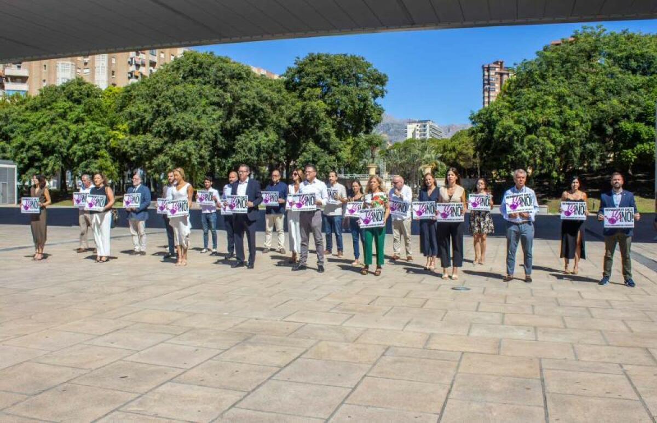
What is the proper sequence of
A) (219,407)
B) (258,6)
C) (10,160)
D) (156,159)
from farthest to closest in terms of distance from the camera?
(10,160)
(156,159)
(258,6)
(219,407)

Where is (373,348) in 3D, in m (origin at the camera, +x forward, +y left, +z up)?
(5.68, -0.43, -1.30)

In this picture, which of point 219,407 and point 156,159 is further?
point 156,159

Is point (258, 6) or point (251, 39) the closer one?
point (258, 6)

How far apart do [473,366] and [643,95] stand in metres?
50.4

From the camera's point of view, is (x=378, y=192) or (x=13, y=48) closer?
(x=378, y=192)

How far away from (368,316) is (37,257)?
28.3ft

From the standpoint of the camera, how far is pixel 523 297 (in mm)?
8531

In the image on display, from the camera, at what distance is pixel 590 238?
64.0ft

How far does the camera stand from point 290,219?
11.8m

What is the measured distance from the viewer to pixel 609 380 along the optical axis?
15.5 ft

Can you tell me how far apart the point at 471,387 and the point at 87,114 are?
2337 inches

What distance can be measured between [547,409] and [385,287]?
535 cm

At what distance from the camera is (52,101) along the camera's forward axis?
5700 centimetres

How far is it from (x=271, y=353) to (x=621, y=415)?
2902 millimetres

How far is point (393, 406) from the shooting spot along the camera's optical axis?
4148 mm

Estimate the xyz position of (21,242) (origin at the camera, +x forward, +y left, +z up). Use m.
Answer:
(16.84, 8.64, -0.86)

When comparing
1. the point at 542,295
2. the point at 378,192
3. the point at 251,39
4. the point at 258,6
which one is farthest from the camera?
the point at 251,39

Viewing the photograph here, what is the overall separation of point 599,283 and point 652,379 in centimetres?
549

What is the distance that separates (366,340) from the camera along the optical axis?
236 inches

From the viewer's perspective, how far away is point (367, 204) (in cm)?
1098

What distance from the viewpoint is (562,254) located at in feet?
36.4

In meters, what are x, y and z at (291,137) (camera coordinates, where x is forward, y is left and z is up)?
(49.81, 3.07, 6.15)
